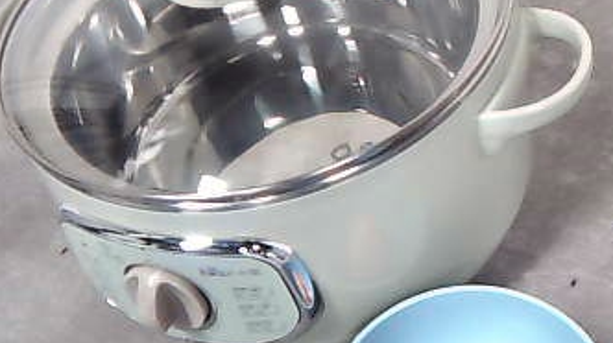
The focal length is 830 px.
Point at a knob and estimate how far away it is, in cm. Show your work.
Location: (167, 299)
Endpoints: (133, 298), (205, 298)
Apparent size = 205 - 133 = 72 px
True size ≈ 3.0 cm
Distance = focal length · true size / apparent size = 830 · 3.0 / 72 = 34.6 cm
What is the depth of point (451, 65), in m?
0.443
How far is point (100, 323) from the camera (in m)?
0.466
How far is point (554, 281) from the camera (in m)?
0.437
